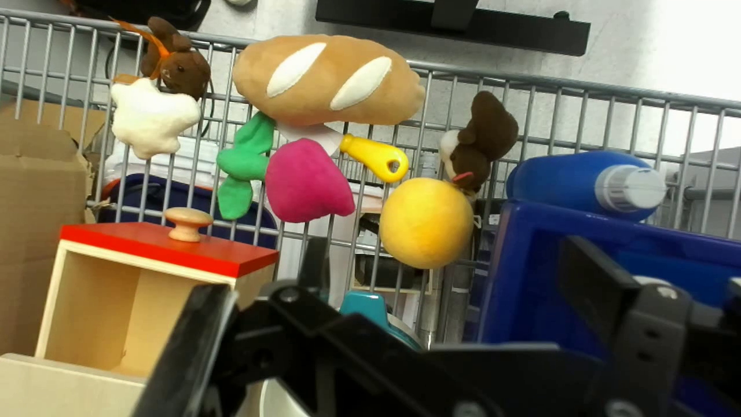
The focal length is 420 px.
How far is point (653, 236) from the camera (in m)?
0.196
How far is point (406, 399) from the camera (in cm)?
7.4
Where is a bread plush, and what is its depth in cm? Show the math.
Location: (315, 79)
Edges: (233, 80), (418, 79)
Size in the image = √((418 - 233)² + (80 - 79)²) = 185 px
Real size ≈ 13.5 cm
Depth = focal length · real size / size in the image = 420 · 13.5 / 185 = 30.6 cm
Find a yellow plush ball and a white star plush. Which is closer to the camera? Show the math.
Yellow plush ball: at (425, 227), depth ≈ 28.4 cm
White star plush: at (155, 113), depth ≈ 32.4 cm
Depths: 28.4 < 32.4
Closer: yellow plush ball
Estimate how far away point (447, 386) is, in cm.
7.6
